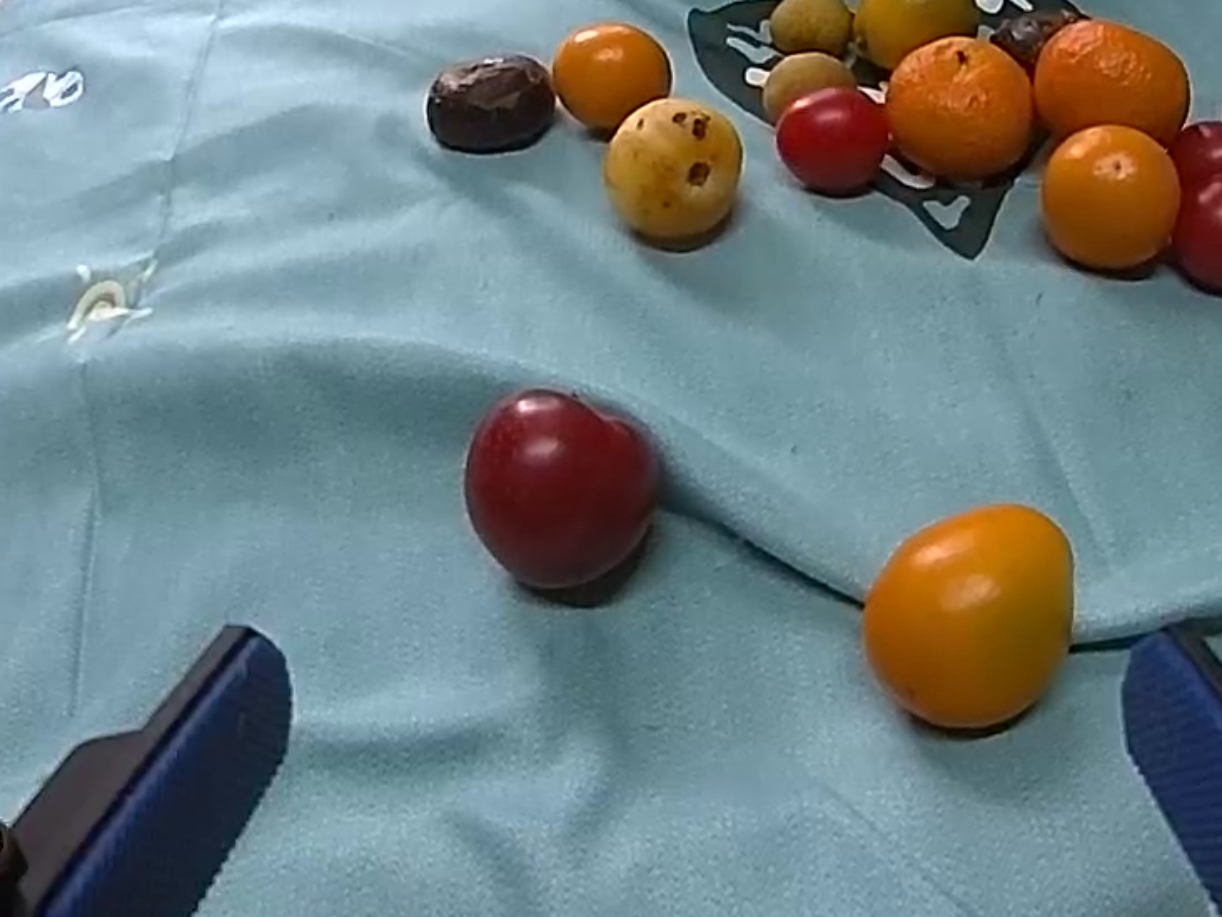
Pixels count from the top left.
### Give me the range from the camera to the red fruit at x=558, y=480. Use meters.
0.192 m

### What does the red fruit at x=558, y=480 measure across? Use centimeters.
3.8 cm

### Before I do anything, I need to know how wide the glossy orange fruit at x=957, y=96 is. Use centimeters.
4.3 cm

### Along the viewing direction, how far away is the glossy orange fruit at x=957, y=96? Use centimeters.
27.8 cm

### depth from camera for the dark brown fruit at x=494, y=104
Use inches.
12.3 in

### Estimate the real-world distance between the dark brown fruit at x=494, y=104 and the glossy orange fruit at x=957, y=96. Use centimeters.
14.1 cm

